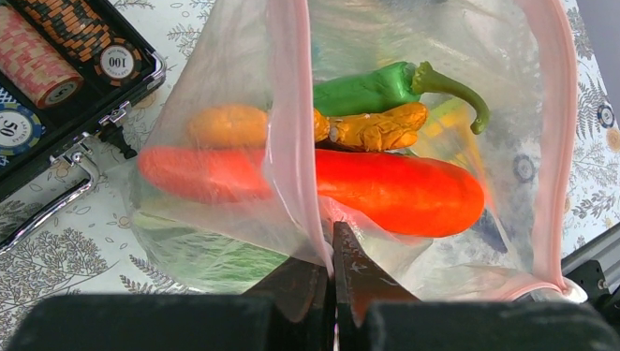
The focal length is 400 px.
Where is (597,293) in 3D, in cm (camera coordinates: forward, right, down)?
(53.8, 40.8, 16.8)

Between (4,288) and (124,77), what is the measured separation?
19.0 cm

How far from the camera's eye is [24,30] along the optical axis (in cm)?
31.3

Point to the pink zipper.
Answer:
(289, 90)

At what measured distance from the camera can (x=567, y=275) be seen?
0.531 metres

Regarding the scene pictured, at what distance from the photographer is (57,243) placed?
33.8 centimetres

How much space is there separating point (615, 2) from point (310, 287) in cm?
77.7

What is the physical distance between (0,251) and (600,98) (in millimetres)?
793

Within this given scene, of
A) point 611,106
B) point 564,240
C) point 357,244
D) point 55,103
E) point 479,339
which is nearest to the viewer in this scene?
point 479,339

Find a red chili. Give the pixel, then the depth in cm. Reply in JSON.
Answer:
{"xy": [399, 190], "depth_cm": 16.5}

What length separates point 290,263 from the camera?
0.102 meters

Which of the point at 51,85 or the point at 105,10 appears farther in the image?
the point at 105,10

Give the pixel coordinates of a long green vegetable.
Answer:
[371, 88]

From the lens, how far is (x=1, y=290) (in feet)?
1.055

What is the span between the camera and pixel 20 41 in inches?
12.15

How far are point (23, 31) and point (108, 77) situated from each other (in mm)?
63

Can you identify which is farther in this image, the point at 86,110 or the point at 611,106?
the point at 611,106

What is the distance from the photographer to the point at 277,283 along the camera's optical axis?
88 millimetres

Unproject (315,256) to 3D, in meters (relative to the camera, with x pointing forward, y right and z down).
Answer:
(0.103, 0.001, 0.021)

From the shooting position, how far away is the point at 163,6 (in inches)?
15.56
